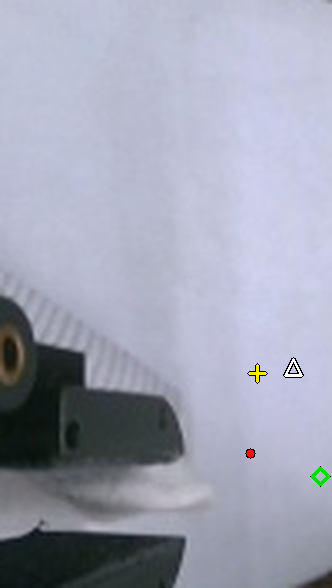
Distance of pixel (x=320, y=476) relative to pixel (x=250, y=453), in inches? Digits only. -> 1.5
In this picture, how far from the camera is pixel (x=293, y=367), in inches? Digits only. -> 9.8
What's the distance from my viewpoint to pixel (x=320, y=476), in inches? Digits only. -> 10.1
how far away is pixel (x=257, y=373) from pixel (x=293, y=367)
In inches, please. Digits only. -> 0.7
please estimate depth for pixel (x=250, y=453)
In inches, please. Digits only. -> 9.3
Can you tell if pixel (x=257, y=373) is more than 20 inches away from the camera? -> No
